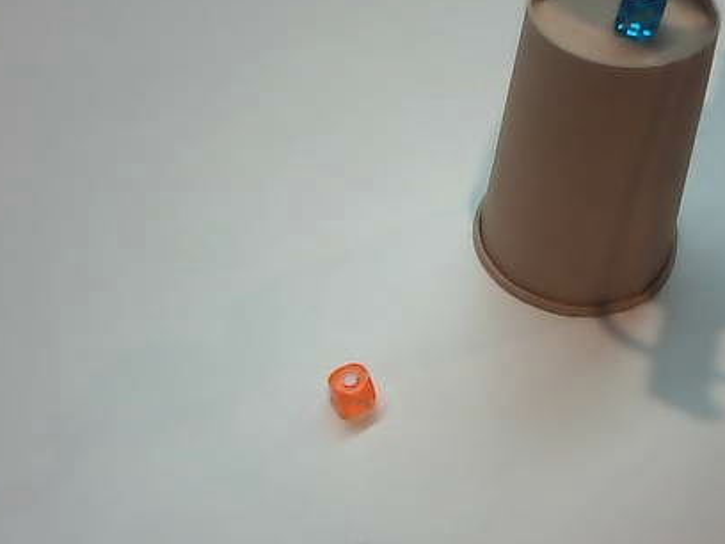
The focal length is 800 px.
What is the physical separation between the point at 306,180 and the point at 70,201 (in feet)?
0.283

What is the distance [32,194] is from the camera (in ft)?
1.031

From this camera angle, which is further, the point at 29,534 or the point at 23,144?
the point at 23,144

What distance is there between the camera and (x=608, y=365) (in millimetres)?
252

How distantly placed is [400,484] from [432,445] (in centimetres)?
1.5

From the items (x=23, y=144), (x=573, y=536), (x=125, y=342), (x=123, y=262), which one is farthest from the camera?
(x=23, y=144)

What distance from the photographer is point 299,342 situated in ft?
0.870

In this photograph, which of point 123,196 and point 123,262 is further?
point 123,196

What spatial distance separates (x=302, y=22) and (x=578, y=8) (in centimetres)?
18.3

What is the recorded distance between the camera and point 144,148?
328mm

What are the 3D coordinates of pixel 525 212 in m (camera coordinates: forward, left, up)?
(0.250, -0.051, 0.019)

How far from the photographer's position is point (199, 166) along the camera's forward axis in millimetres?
320

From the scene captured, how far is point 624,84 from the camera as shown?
8.07 inches

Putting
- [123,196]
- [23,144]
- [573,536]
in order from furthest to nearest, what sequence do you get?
[23,144], [123,196], [573,536]

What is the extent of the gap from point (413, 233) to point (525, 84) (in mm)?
82

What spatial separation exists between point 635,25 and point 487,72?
14.0 cm

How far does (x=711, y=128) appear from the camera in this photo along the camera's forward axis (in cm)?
32.0

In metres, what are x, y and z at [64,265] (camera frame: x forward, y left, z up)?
(0.291, 0.102, 0.002)

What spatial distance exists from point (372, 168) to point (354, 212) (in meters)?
0.024

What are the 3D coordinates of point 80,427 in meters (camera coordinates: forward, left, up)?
(0.251, 0.083, -0.046)

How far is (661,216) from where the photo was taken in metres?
0.248

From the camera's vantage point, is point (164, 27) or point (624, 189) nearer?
point (624, 189)

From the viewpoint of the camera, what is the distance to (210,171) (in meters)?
0.318
